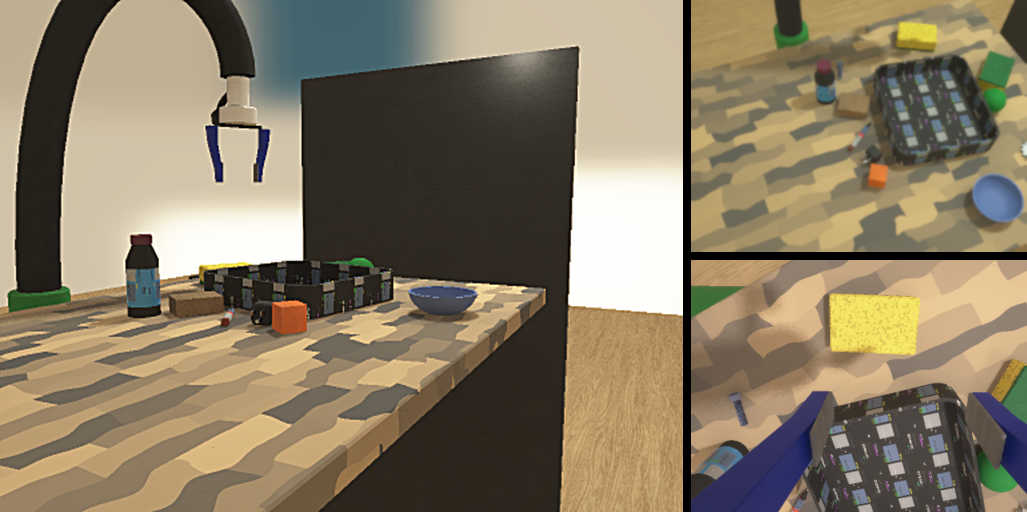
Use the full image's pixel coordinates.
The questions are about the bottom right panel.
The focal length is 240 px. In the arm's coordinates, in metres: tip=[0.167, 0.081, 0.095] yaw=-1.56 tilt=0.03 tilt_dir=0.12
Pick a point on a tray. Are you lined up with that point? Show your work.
Tray: at (899, 477)
Going straight down, the gripper lands at: (889, 340)
Gap right in the image: about 0.022 m
Gap up in the image: about -0.220 m
Image right, in the arm's axes = (cos(yaw), sin(yaw)) = (cos(-1.56), sin(-1.56)) = (0.011, -1.000)
Image up, in the arm's axes = (-sin(yaw), cos(yaw)) = (1.000, 0.011)
Move = gap right * image right + gap up * image up = 0.022 * (0.011, -1.000) + (-0.220) * (1.000, 0.011) = (-0.220, -0.024) m
Goal = tip + move = (0.167, 0.081) + (-0.220, -0.024) = (-0.053, 0.057) m
Length of the move = sqrt((-0.220)^2 + (-0.024)^2) = 0.221 m
Lined up (within 0.02 m)? 0.221 >= 0.02, so no
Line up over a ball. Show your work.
Ball: at (992, 476)
Going straight down, the gripper lands at: (889, 340)
Gap right in the image: about 0.137 m
Gap up in the image: about -0.172 m
Image right, in the arm's axes = (cos(yaw), sin(yaw)) = (cos(-1.56), sin(-1.56)) = (0.011, -1.000)
Image up, in the arm's axes = (-sin(yaw), cos(yaw)) = (1.000, 0.011)
Move = gap right * image right + gap up * image up = 0.137 * (0.011, -1.000) + (-0.172) * (1.000, 0.011) = (-0.170, -0.139) m
Goal = tip + move = (0.167, 0.081) + (-0.170, -0.139) = (-0.003, -0.058) m
Length of the move = sqrt((-0.170)^2 + (-0.139)^2) = 0.220 m
Lined up before the move (within 0.02 m)? 0.220 >= 0.02, so no
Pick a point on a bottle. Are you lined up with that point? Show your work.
Bottle: at (706, 475)
Going straight down, the gripper lands at: (889, 340)
Gap right in the image: about -0.224 m
Gap up in the image: about -0.163 m
Image right, in the arm's axes = (cos(yaw), sin(yaw)) = (cos(-1.56), sin(-1.56)) = (0.011, -1.000)
Image up, in the arm's axes = (-sin(yaw), cos(yaw)) = (1.000, 0.011)
Move = gap right * image right + gap up * image up = -0.224 * (0.011, -1.000) + (-0.163) * (1.000, 0.011) = (-0.165, 0.222) m
Goal = tip + move = (0.167, 0.081) + (-0.165, 0.222) = (0.002, 0.303) m
Length of the move = sqrt((-0.165)^2 + 0.222^2) = 0.277 m
Lined up (within 0.02 m)? 0.277 >= 0.02, so no
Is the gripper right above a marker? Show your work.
Marker: at (795, 509)
Going straight down, the gripper lands at: (889, 340)
Gap right in the image: about -0.144 m
Gap up in the image: about -0.282 m
Image right, in the arm's axes = (cos(yaw), sin(yaw)) = (cos(-1.56), sin(-1.56)) = (0.011, -1.000)
Image up, in the arm's axes = (-sin(yaw), cos(yaw)) = (1.000, 0.011)
Move = gap right * image right + gap up * image up = -0.144 * (0.011, -1.000) + (-0.282) * (1.000, 0.011) = (-0.284, 0.141) m
Goal = tip + move = (0.167, 0.081) + (-0.284, 0.141) = (-0.117, 0.222) m
Length of the move = sqrt((-0.284)^2 + 0.141^2) = 0.317 m
Lined up (within 0.02 m)? 0.317 >= 0.02, so no
